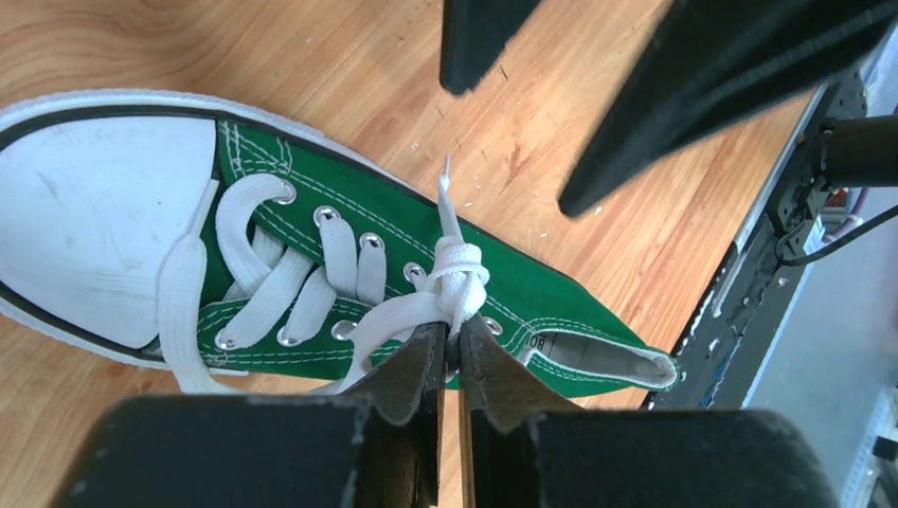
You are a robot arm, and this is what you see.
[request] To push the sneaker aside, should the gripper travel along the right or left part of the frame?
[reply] Left
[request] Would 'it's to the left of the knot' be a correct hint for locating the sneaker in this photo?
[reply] Yes
